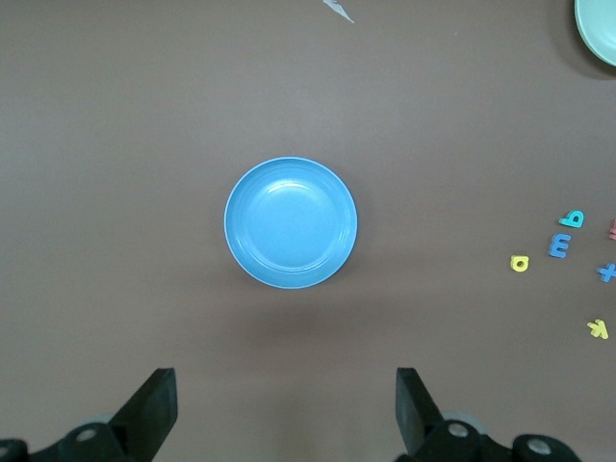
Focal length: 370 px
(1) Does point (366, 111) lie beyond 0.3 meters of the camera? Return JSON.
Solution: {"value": true}
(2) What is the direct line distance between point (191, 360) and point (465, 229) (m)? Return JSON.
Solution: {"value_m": 0.49}
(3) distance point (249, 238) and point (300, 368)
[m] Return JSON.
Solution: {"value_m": 0.23}
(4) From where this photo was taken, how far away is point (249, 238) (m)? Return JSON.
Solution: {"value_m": 0.57}
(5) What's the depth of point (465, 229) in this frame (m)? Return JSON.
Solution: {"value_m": 0.58}
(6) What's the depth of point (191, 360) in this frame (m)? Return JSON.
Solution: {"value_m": 0.61}
